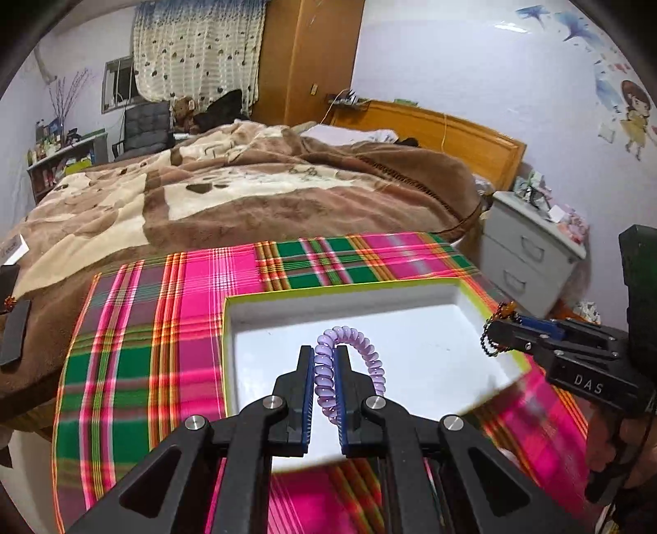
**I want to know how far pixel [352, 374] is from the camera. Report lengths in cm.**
9.8 cm

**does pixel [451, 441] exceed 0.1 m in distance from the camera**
nope

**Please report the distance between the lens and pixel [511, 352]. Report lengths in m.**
0.216 m

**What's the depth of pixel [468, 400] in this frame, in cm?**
19.5 cm

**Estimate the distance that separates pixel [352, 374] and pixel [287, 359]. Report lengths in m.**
0.127 m

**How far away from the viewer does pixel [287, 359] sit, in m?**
0.214 m

